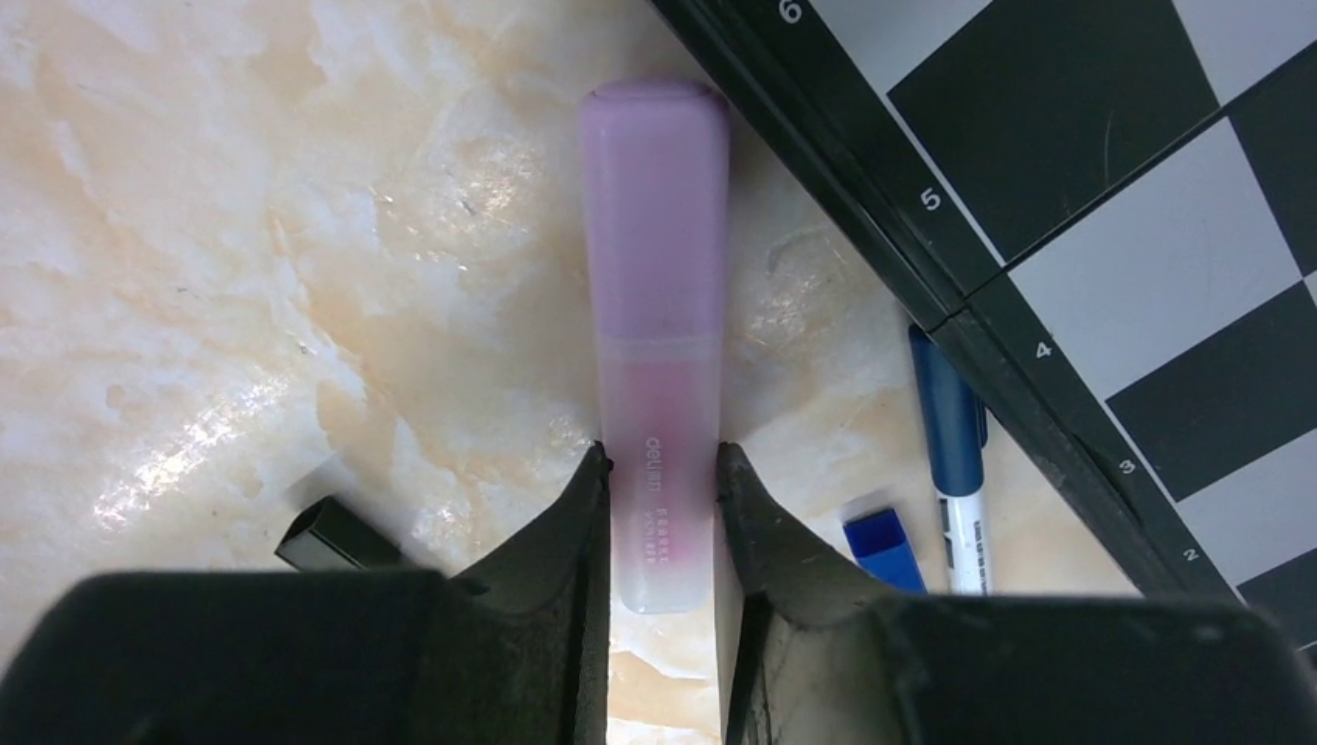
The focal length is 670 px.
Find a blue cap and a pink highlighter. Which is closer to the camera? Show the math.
Blue cap: pixel (875, 534), depth ≈ 16.0 cm
Pink highlighter: pixel (651, 123), depth ≈ 9.8 cm
Comparison: 9.8 < 16.0
Closer: pink highlighter
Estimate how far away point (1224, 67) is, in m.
0.094
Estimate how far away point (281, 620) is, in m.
0.032
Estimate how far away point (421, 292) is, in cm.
13.0
